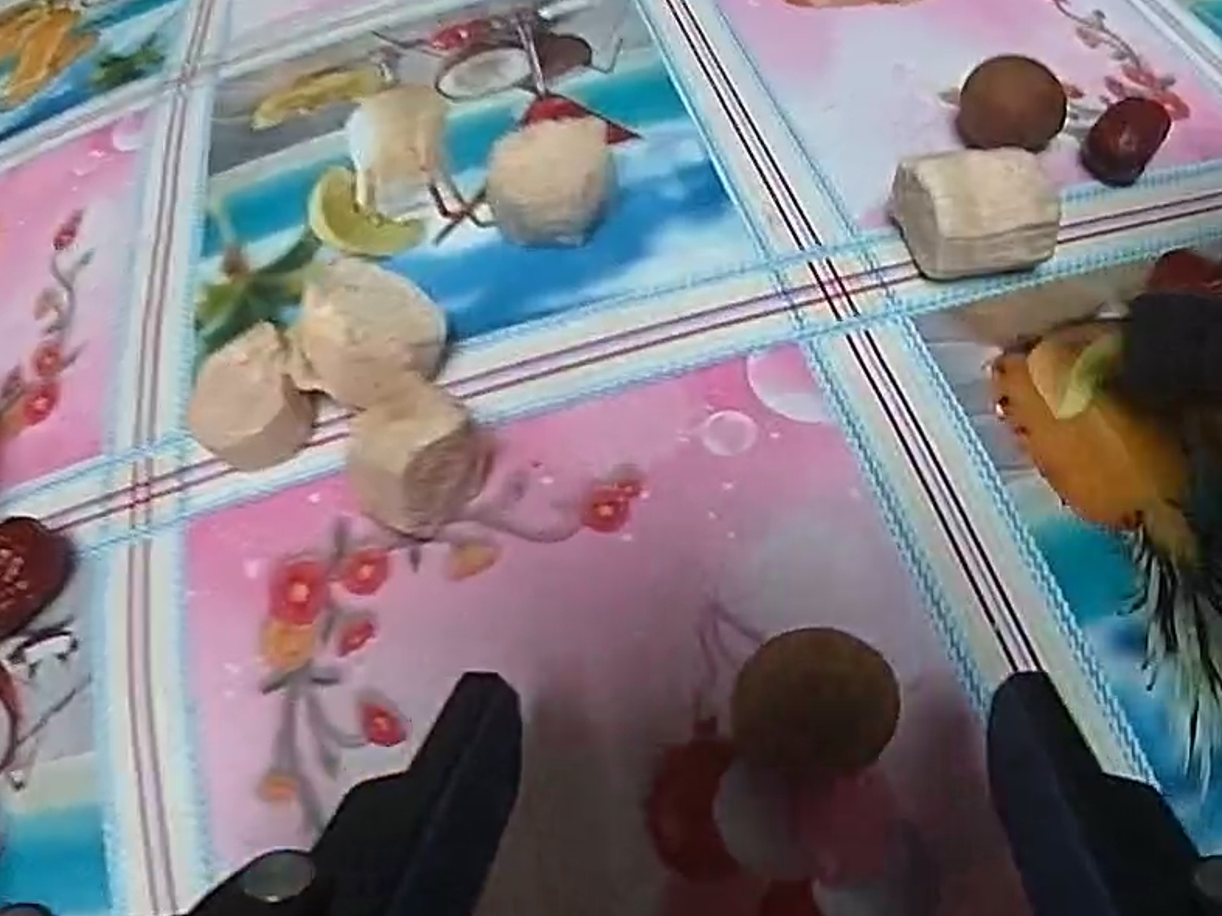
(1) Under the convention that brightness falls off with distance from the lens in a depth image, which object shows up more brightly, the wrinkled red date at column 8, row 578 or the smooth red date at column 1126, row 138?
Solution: The wrinkled red date.
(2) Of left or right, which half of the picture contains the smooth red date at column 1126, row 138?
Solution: Right.
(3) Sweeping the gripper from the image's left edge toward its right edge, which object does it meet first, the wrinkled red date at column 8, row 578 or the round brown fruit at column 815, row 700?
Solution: The wrinkled red date.
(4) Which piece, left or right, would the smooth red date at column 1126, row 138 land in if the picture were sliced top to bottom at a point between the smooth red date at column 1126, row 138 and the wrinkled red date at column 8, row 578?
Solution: Right.
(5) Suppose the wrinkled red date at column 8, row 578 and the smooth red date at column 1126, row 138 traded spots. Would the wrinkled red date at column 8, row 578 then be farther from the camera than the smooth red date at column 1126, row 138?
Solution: Yes.
